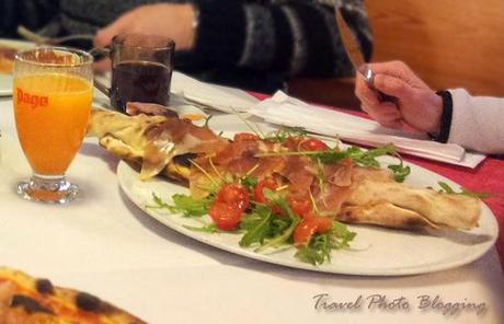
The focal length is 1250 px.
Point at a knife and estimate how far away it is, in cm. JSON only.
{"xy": [357, 55], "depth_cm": 137.8}
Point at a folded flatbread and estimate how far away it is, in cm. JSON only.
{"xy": [295, 172], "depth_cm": 112.3}
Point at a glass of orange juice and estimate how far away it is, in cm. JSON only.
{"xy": [52, 117], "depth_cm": 111.1}
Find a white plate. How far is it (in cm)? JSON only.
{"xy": [364, 246], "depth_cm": 107.7}
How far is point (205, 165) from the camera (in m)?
1.143
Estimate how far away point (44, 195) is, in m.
1.112
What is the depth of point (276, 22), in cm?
189.2
